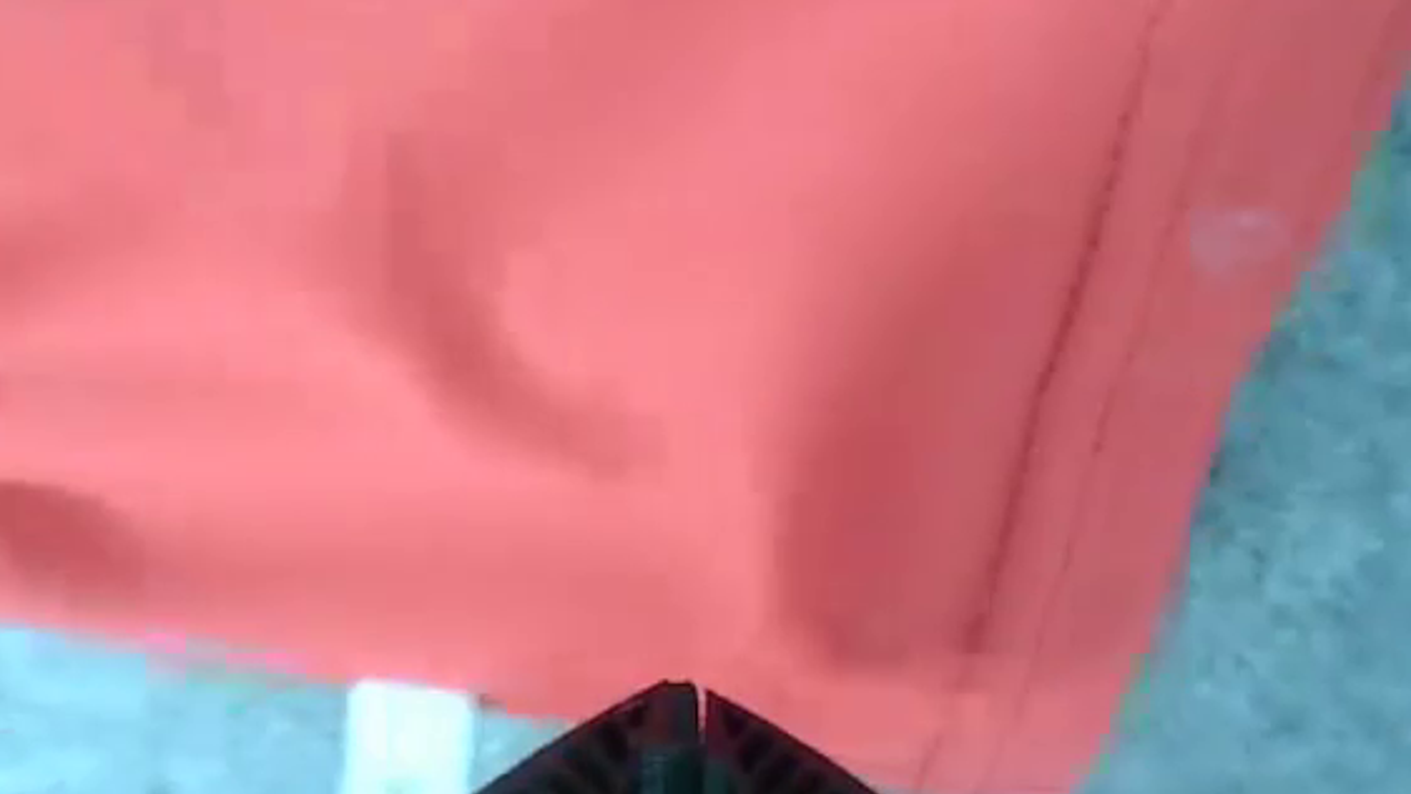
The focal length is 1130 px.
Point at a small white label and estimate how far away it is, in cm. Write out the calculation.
Pixel: (410, 734)
Opposite edges: (345, 751), (473, 751)
Size in the image = 473 − 345 = 128 px
Real size ≈ 2.0 cm
Depth = focal length × real size / size in the image = 1130 × 2.0 / 128 = 17.7 cm
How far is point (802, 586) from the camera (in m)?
0.142
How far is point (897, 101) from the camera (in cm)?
11.0
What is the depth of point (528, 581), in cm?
14.6
